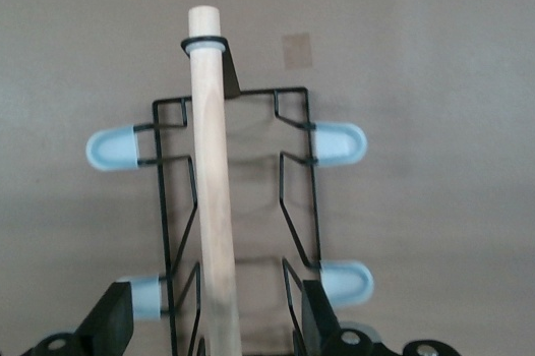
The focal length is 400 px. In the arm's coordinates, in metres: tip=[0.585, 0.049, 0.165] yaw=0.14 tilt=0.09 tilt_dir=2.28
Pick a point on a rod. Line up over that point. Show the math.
Rod: at (215, 204)
Where the gripper would land: (217, 296)
Gap right in the picture ≈ 0.000 m
Gap up in the picture ≈ 0.039 m
Picture right, in the arm's axes = (cos(yaw), sin(yaw)) = (cos(0.14), sin(0.14)) = (0.990, 0.140)
Picture up, in the arm's axes = (-sin(yaw), cos(yaw)) = (-0.140, 0.990)
Move = gap right × picture right + gap up × picture up = 0.000 × (0.990, 0.140) + 0.039 × (-0.140, 0.990) = (-0.005, 0.039) m
New position = tip + move = (0.585, 0.049) + (-0.005, 0.039) = (0.580, 0.088) m
Distance to move = √((-0.005)² + 0.039²) = 0.039 m
Lined up already (within 0.02 m)? 0.039 ≥ 0.02, so no
